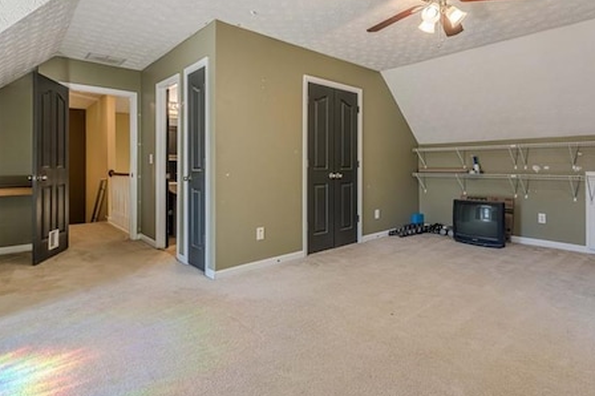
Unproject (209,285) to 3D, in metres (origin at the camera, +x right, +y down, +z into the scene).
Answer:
(-0.76, 0.74, 3.17)

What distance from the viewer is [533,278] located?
3.09 m

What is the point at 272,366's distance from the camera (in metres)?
1.92

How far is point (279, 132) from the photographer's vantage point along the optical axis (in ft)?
12.0

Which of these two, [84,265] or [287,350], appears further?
[84,265]

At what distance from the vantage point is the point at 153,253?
4.27 metres

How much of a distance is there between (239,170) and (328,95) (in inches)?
60.6

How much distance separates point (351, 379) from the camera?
1.78 m

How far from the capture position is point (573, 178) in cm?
393

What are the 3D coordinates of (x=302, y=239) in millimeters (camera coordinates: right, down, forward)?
(68, 452, 3946)

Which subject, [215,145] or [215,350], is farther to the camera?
[215,145]

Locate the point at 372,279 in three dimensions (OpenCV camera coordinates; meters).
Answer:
(0.70, 0.73, 3.19)

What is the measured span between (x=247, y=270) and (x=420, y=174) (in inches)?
127

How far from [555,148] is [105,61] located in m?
5.80

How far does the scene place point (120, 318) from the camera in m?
2.56

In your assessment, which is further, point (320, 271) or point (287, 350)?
point (320, 271)

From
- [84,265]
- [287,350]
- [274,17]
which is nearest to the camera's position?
[287,350]

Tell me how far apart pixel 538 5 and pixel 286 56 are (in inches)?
93.9

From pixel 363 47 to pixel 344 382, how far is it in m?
3.29

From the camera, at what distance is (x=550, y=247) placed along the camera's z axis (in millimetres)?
4172

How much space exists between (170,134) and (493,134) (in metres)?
4.55

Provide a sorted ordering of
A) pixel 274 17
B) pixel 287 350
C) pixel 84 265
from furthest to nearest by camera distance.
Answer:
pixel 84 265 > pixel 274 17 > pixel 287 350

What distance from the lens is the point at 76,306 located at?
277 cm
